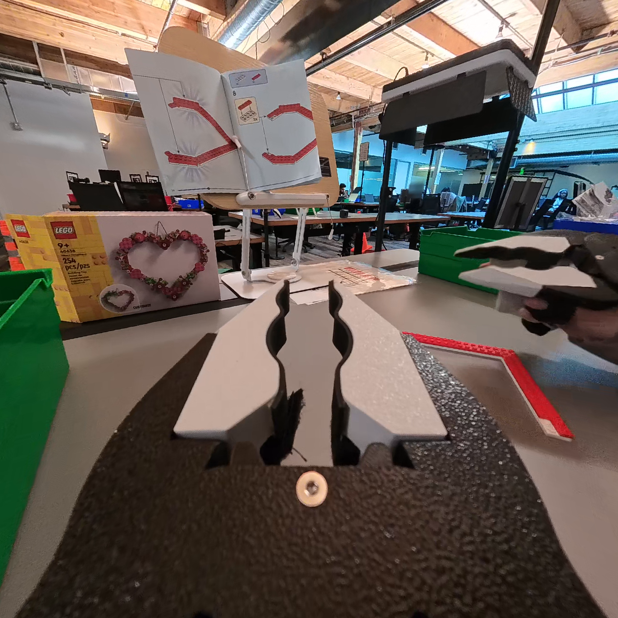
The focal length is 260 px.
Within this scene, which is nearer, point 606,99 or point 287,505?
point 287,505

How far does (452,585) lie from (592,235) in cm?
35.6

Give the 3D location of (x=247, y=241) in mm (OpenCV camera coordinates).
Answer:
(-115, -125, 484)

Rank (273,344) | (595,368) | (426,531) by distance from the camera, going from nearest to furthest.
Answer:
(426,531) < (273,344) < (595,368)

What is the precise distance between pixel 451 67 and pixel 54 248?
0.751 m

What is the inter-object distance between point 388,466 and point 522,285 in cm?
26.1

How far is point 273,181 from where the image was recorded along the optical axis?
421mm

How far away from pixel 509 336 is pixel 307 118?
0.436 metres

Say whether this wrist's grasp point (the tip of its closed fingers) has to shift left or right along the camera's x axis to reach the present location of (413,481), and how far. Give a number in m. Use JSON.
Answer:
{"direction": "right", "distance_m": 0.020}

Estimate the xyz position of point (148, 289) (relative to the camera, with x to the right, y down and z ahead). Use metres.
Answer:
(-0.238, -0.029, 0.384)

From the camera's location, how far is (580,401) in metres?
0.248

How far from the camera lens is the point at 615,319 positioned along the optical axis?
0.241 meters

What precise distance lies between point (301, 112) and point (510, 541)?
493 millimetres

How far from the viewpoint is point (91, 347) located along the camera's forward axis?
30.3 centimetres

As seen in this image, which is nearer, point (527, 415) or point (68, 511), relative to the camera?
point (68, 511)

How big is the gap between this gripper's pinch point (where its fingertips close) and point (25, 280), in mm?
266

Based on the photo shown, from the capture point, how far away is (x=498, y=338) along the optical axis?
0.355 m

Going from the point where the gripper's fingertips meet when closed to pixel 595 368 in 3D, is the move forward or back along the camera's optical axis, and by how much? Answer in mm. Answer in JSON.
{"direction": "forward", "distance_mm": 144}

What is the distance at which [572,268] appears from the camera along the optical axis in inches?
9.37

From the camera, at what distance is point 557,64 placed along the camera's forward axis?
174.37 inches

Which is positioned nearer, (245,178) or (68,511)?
(68,511)

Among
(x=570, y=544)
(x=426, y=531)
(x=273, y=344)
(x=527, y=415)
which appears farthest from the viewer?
(x=527, y=415)

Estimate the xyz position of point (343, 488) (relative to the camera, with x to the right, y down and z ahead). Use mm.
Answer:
(7, 35, 50)

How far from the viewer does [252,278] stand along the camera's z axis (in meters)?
0.537

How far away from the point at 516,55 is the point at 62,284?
0.838 metres

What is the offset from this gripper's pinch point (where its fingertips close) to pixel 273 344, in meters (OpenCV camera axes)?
(-0.014, 0.028, -0.055)

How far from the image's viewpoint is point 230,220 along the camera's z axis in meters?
3.670
